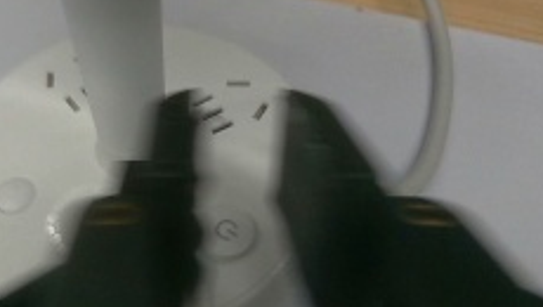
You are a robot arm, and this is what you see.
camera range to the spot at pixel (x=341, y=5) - 255 mm.
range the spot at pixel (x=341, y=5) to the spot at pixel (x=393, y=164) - 91 mm.
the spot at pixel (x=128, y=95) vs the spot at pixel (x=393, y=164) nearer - The spot at pixel (x=128, y=95).
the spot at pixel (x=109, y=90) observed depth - 125 mm.
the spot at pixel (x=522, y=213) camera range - 201 mm.
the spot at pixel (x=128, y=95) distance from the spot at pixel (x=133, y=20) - 25 mm.
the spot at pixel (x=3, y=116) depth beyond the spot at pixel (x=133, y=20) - 51 mm.
